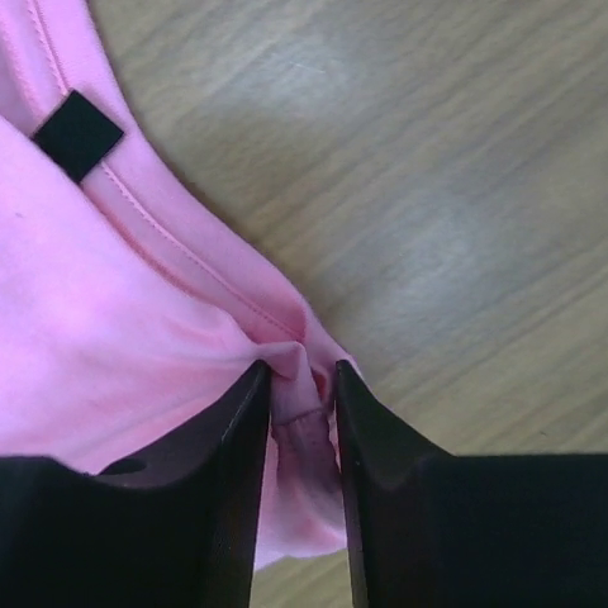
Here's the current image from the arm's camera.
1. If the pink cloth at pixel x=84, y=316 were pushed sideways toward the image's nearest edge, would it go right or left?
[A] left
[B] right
A
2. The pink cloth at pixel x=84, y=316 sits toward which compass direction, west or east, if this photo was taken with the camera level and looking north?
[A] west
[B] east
A
